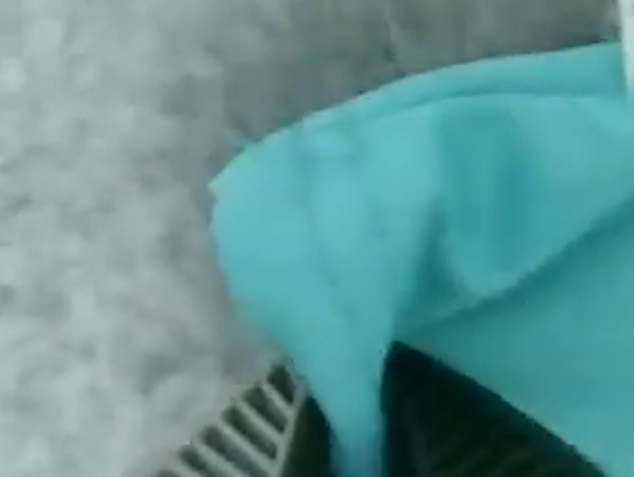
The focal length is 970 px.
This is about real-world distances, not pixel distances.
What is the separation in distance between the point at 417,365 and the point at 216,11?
2.06 inches

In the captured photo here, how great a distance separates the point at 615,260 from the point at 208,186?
55 mm

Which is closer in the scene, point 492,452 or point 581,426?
point 492,452

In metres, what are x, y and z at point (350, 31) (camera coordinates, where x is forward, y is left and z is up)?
(0.123, -0.004, 0.026)

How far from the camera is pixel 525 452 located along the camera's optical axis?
10.6 cm

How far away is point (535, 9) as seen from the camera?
0.120 meters

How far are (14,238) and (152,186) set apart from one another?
2.0 cm

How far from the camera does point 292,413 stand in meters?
0.111

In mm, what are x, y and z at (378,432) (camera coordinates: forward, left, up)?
(127, -8, -25)

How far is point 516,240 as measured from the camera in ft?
0.413

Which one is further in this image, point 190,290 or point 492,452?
point 190,290

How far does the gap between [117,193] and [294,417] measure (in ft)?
0.139

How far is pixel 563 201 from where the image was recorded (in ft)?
0.405

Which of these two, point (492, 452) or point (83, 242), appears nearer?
point (492, 452)

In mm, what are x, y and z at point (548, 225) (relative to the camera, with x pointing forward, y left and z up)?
(125, -30, 2)

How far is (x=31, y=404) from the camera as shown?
5.61 inches

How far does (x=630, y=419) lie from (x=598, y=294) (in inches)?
0.74

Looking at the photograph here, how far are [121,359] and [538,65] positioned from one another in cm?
6.9

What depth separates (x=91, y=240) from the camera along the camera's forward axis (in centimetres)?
13.5

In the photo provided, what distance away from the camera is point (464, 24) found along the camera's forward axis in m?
0.121

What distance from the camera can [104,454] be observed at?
141mm
